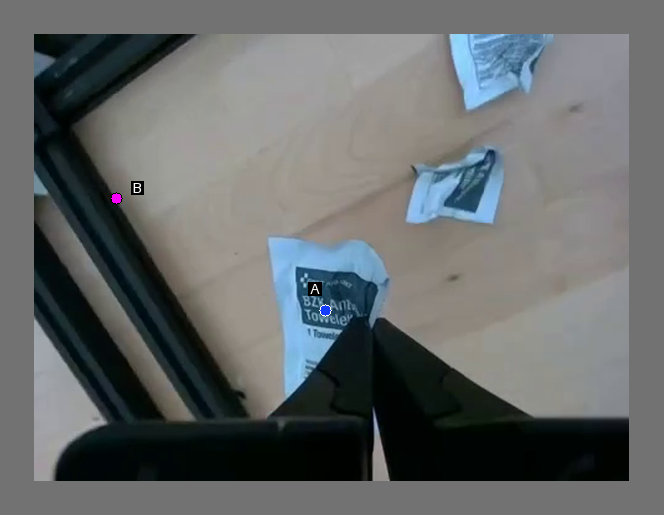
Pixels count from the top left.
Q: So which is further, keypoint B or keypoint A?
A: keypoint B
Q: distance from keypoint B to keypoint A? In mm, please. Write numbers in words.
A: one hundred sixty-five millimetres
